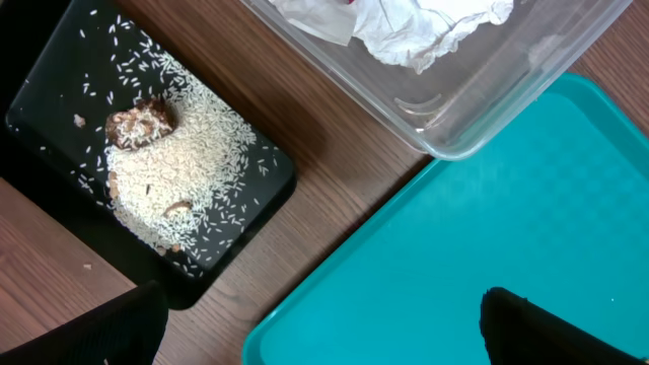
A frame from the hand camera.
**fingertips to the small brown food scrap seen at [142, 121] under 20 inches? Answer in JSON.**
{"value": true}

